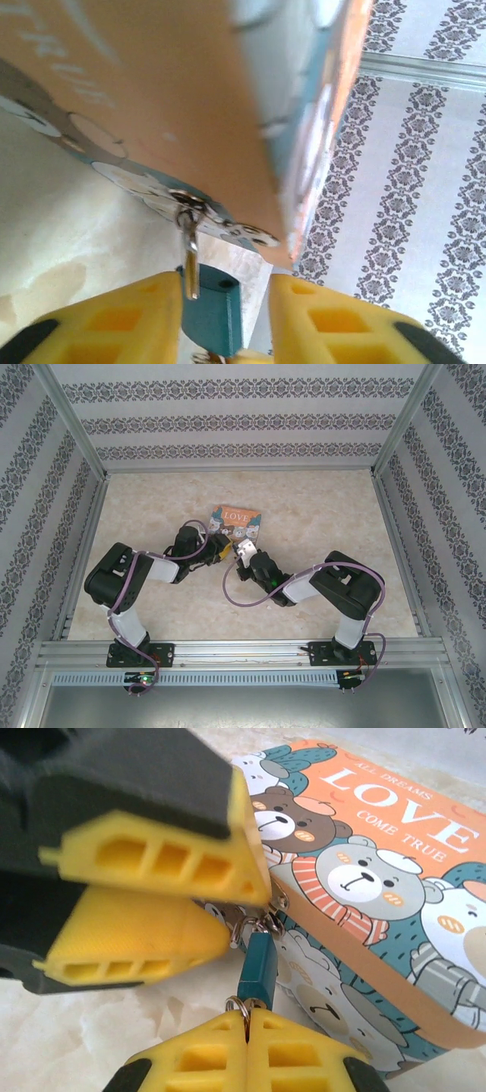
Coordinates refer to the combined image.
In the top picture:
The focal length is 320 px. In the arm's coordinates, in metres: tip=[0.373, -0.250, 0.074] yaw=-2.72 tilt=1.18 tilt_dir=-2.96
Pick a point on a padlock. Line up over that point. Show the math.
Padlock: pixel (212, 308)
Going straight down, the gripper lands at: (217, 285)
Offset right in the picture ≈ -0.003 m
Offset up in the picture ≈ -0.010 m
Picture right, in the arm's axes = (cos(yaw), sin(yaw)) = (cos(-2.72), sin(-2.72)) = (-0.912, -0.409)
Picture up, in the arm's axes = (-sin(yaw), cos(yaw)) = (0.409, -0.912)
Move = offset right · picture right + offset up · picture up = -0.003 · (-0.912, -0.409) + (-0.010) · (0.409, -0.912) = (-0.001, 0.010) m
Goal = tip + move = (0.373, -0.250) + (-0.001, 0.010) = (0.372, -0.240) m
Distance to move = √((-0.001)² + 0.010²) = 0.010 m
Lined up to begin with (within 0.02 m)? 0.010 < 0.02, so yes
